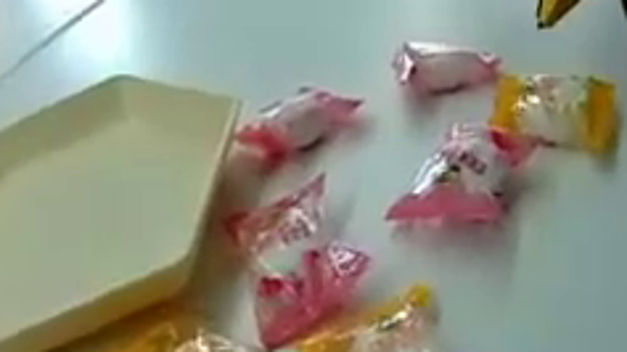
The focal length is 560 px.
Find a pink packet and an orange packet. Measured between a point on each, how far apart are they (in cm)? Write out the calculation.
Pink packet: pixel (464, 178), depth ≈ 22.3 cm
Orange packet: pixel (570, 112), depth ≈ 24.5 cm
Gap in the image plane ≈ 7.0 cm
Depth gap = 24.5 - 22.3 = 2.2 cm
Straight-line distance = sqrt(gap in the image plane^2 + depth gap^2) = sqrt(7.0^2 + 2.2^2) = 7.3 cm
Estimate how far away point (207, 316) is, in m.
0.220
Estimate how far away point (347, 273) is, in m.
0.207
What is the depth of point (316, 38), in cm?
40.7
